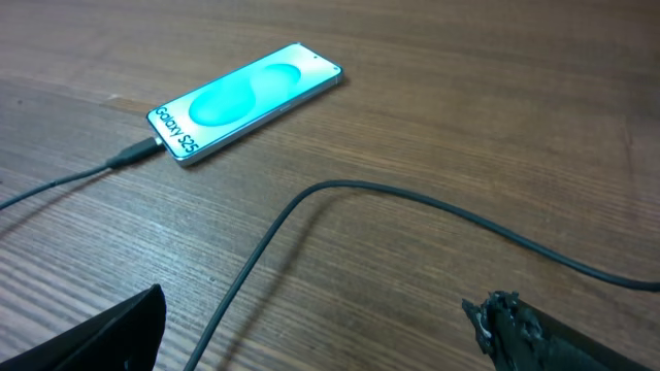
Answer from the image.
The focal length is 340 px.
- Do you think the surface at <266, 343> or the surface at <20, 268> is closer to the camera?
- the surface at <266, 343>
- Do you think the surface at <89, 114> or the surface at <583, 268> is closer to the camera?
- the surface at <583, 268>
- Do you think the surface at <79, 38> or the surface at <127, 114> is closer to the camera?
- the surface at <127, 114>
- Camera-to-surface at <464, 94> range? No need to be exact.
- 10 inches
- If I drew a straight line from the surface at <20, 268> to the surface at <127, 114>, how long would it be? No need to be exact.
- 5 inches
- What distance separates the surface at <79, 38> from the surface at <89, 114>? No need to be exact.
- 6 inches
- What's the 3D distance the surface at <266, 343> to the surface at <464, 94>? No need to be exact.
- 9 inches
